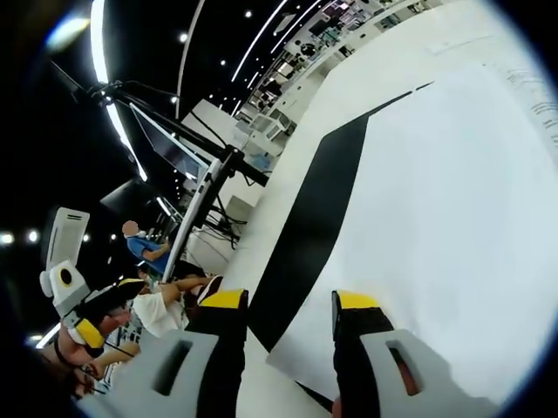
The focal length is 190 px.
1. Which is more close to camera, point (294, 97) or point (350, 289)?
point (350, 289)
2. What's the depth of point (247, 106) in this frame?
4498 mm
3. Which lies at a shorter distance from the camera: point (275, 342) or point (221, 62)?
point (275, 342)
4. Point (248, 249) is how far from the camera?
323 mm
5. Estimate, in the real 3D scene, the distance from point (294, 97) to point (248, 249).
2469 mm
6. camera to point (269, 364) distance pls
129 mm
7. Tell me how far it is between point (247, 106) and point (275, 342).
5464 mm
